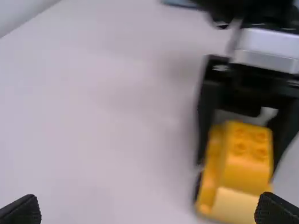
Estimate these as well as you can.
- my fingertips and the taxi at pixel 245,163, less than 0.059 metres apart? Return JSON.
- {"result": false}
